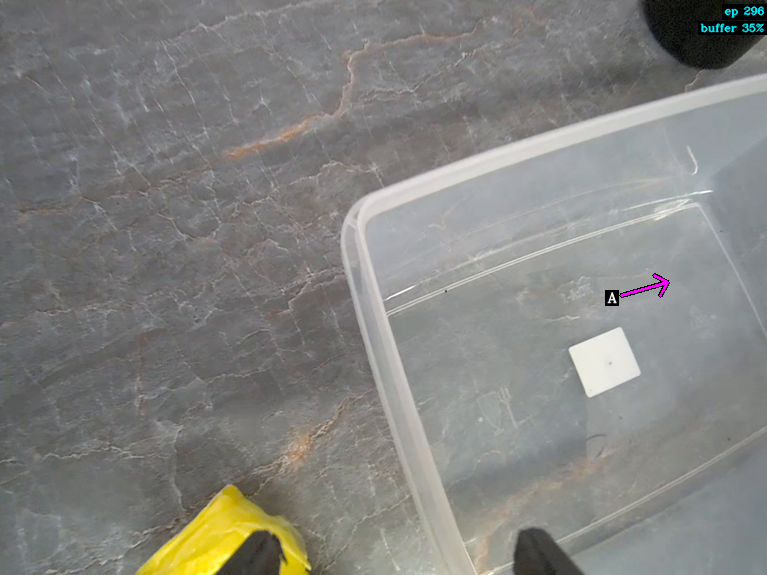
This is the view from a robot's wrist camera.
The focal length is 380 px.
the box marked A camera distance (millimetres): 256
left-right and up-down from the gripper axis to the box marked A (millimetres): right: 186, up: 2
